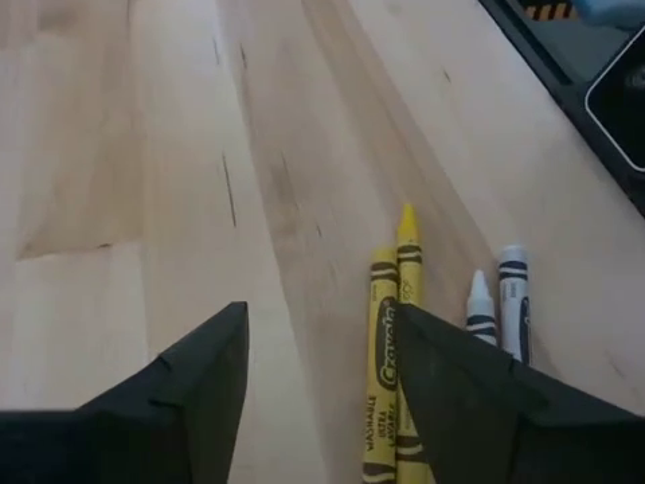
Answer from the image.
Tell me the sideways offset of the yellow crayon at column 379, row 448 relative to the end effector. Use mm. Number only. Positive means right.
+16
